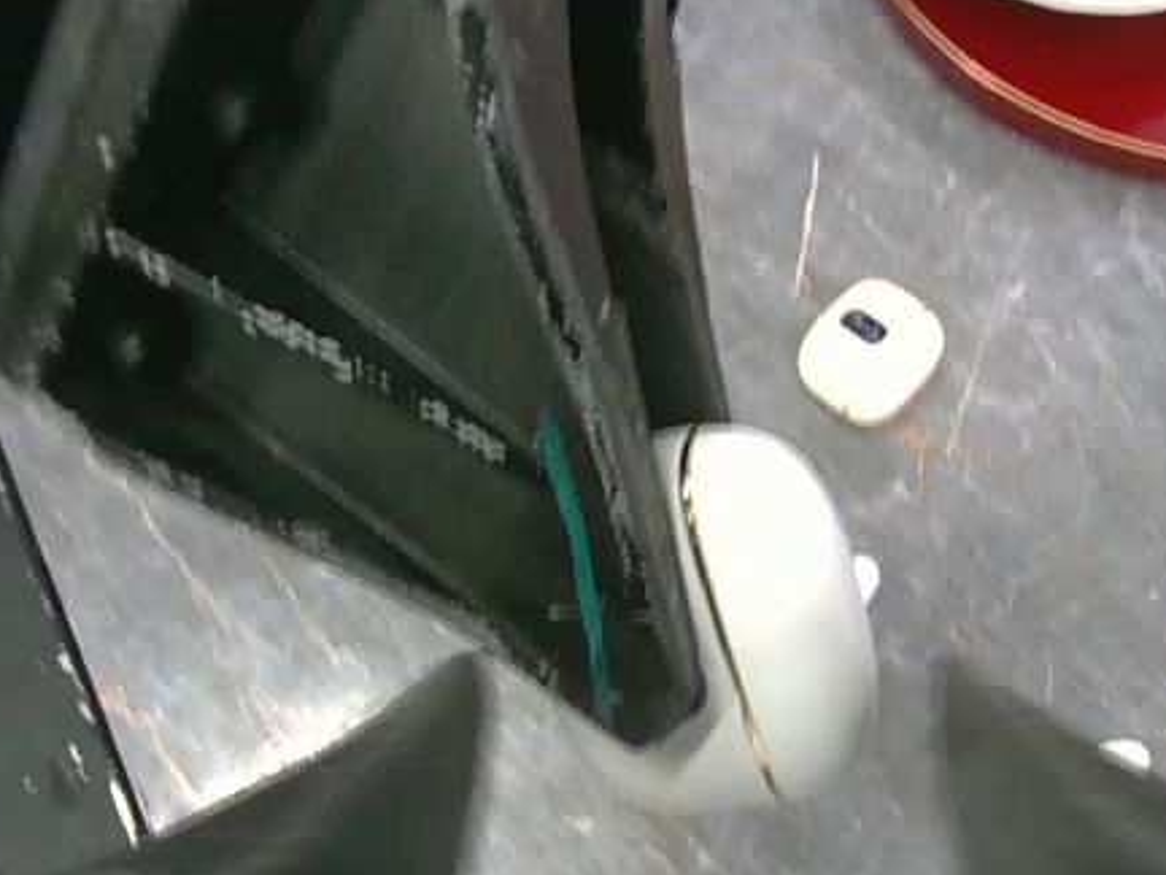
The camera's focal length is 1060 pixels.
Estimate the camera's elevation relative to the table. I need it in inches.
14.2 in
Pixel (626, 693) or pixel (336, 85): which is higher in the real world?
pixel (336, 85)
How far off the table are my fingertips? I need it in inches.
8.4 in
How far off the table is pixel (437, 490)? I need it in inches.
9.8 in
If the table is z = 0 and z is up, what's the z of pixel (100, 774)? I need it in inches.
0.0 in
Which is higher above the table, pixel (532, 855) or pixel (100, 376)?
pixel (100, 376)
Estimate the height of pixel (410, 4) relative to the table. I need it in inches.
11.2 in
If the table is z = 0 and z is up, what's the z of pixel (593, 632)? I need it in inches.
9.5 in
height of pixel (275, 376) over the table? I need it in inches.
10.0 in
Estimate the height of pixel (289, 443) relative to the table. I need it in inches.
9.8 in
